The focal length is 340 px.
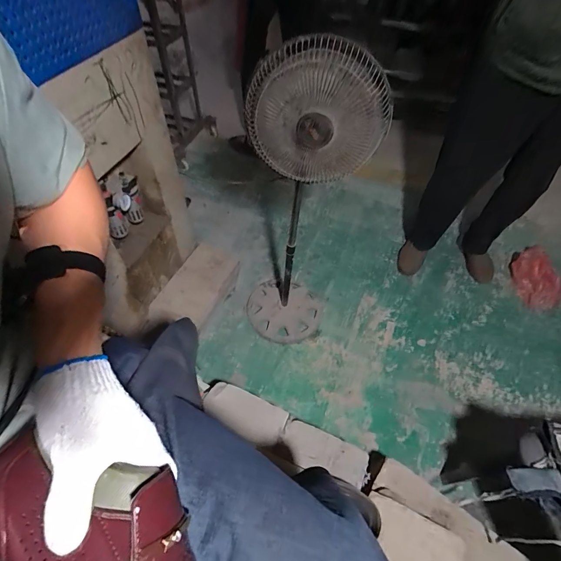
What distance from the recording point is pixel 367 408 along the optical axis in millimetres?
1144

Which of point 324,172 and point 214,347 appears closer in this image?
point 324,172

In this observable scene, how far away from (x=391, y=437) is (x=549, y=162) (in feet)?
3.614

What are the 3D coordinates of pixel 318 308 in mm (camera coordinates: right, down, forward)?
(153, 110, 1343)

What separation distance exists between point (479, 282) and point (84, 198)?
1.641 metres

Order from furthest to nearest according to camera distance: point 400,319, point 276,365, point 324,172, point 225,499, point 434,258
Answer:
point 434,258 > point 400,319 > point 276,365 > point 324,172 > point 225,499

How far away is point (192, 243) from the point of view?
4.456ft

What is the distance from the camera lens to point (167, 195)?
112.3 centimetres

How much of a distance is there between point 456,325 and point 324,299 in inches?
21.45

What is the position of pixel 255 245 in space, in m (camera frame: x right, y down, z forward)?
(-0.114, -0.161, 1.533)

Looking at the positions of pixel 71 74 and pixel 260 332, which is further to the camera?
pixel 260 332

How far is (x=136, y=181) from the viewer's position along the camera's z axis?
3.341ft

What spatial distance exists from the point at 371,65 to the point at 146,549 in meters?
0.701

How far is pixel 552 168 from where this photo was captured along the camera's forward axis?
120.6 centimetres

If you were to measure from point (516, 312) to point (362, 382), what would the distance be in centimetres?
74.4

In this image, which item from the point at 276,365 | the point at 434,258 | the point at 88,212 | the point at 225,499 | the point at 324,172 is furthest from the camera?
the point at 434,258

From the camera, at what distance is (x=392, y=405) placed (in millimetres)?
1150

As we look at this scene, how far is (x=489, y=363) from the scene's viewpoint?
4.223 ft

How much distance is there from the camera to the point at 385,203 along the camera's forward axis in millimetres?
1708

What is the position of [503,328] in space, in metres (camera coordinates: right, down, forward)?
(0.897, 0.193, 1.357)

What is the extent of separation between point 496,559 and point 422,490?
0.597 feet

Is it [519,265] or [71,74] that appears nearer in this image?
[71,74]

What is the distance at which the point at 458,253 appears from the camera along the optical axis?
1594 millimetres
